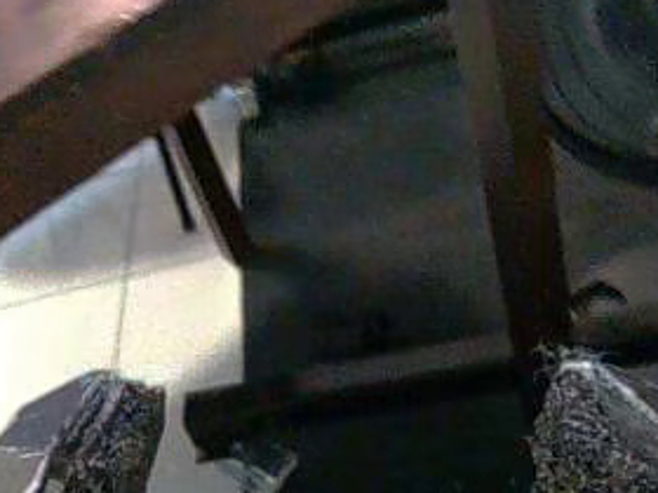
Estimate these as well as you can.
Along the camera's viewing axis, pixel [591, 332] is thirty-seven inches out.
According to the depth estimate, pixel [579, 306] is forty-three inches from the camera.
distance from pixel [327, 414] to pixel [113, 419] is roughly thirty-five inches
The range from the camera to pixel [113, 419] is three inches.
